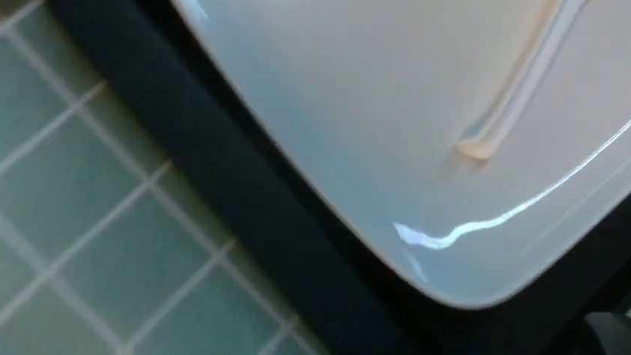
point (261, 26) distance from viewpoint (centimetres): 27
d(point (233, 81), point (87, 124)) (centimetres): 6
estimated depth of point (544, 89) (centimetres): 29
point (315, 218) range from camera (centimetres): 26
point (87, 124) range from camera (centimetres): 26
